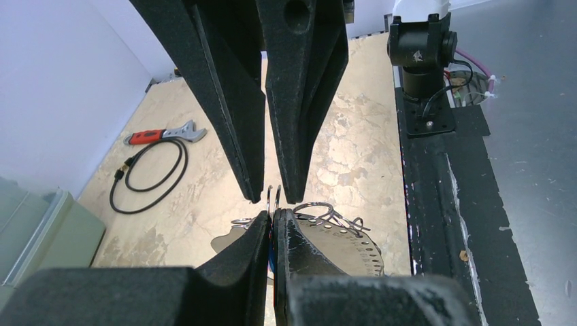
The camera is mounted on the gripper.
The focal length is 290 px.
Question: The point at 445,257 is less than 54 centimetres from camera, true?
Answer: Yes.

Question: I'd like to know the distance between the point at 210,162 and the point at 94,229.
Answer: About 24.5 centimetres apart.

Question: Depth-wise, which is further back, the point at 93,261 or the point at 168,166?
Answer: The point at 168,166 is the farther one.

